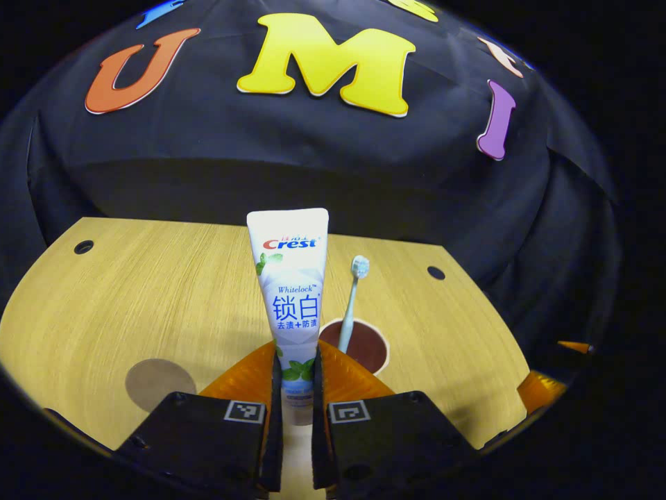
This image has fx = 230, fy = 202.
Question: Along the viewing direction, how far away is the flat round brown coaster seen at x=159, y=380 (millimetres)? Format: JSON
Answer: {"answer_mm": 155}

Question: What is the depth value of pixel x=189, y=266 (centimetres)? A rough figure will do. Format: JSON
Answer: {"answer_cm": 34}

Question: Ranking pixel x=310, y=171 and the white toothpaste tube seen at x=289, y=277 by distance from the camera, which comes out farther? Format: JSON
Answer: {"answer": "pixel x=310, y=171"}

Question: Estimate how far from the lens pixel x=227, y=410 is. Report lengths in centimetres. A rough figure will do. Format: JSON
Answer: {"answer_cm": 5}

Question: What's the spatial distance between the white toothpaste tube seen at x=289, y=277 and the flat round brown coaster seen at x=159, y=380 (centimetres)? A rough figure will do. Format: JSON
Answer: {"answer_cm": 25}

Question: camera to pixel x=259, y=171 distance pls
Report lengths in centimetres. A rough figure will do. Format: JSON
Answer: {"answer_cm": 42}

